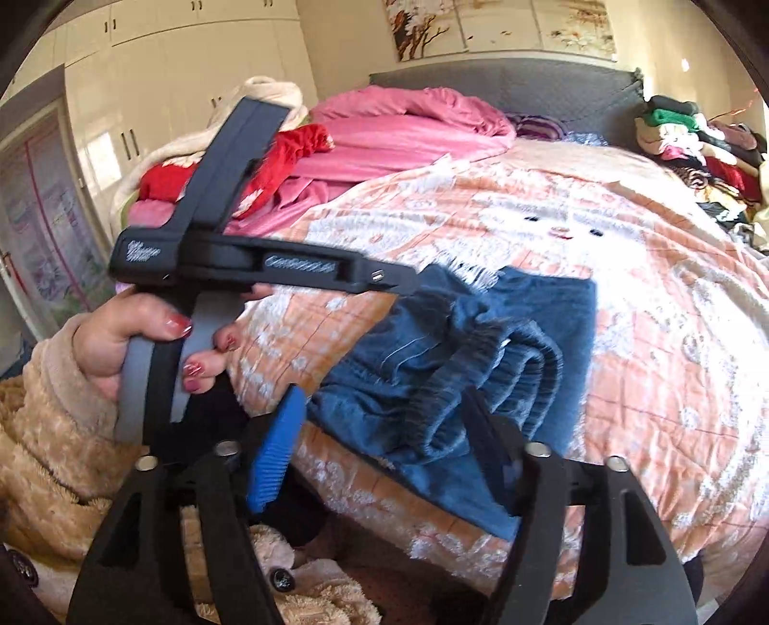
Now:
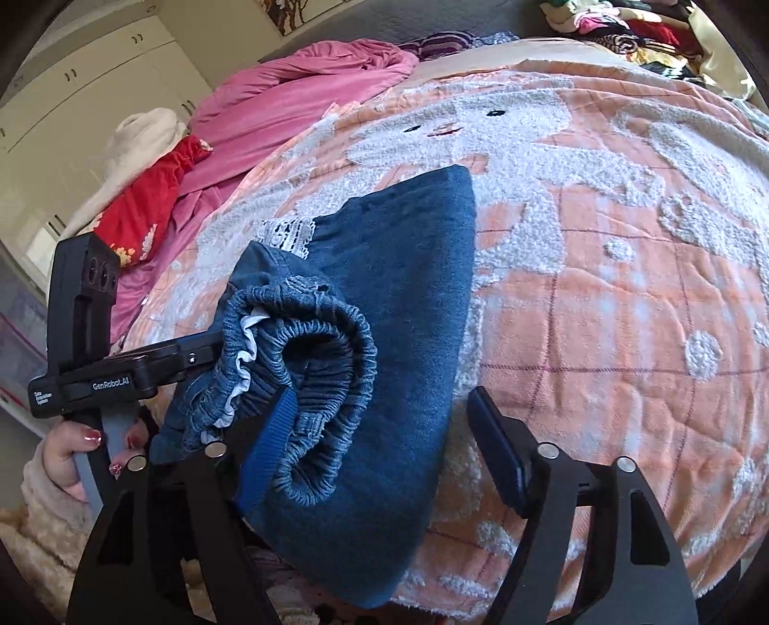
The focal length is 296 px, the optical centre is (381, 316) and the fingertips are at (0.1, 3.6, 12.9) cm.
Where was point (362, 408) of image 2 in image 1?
[549, 405]
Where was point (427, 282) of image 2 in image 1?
[575, 344]
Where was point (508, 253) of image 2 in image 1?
[606, 340]
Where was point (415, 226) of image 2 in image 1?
[569, 309]
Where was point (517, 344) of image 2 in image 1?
[606, 388]
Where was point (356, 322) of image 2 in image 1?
[557, 359]
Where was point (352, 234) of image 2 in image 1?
[522, 297]
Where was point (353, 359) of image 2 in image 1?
[543, 378]
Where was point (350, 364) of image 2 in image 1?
[539, 380]
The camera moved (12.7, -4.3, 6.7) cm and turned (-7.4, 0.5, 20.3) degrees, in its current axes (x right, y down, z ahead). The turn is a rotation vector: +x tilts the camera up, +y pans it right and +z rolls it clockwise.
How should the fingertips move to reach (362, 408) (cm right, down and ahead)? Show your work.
Same point in image 1: (549, 405)
Lens distortion: too large to triangulate
Estimated depth ≈ 12.1 cm
Right of the camera = (x - centre x) * depth / focal length = (362 - 381) * 12.1 / 296 = -0.8 cm
Down from the camera = (y - centre y) * depth / focal length = (408 - 316) * 12.1 / 296 = 3.8 cm
Offset = (right, down, depth) - fingertips = (-0.8, 3.8, 12.1) - (0.1, 3.6, 12.9) = (-0.9, 0.2, -0.8) cm
Is that point where the fingertips would close? yes
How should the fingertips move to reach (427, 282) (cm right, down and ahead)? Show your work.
Same point in image 1: (575, 344)
Lens distortion: too large to triangulate
Estimated depth ≈ 13.2 cm
Right of the camera = (x - centre x) * depth / focal length = (427 - 381) * 13.2 / 296 = 2.1 cm
Down from the camera = (y - centre y) * depth / focal length = (282 - 316) * 13.2 / 296 = -1.5 cm
Offset = (right, down, depth) - fingertips = (2.1, -1.5, 13.2) - (0.1, 3.6, 12.9) = (2.0, -5.1, 0.3) cm
Is that point where the fingertips would close? no
